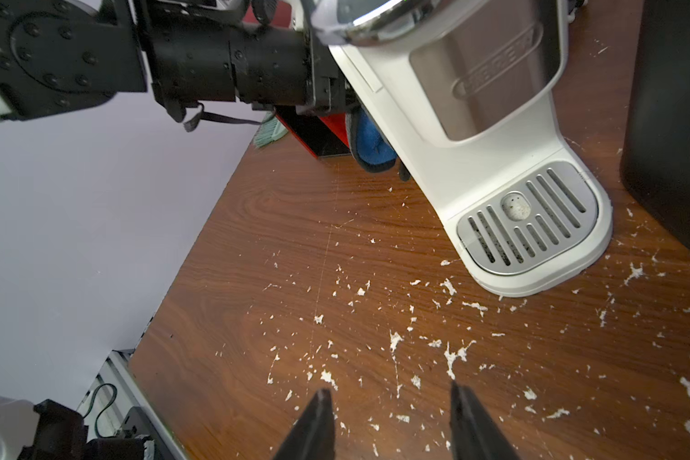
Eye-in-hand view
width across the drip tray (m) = 0.066
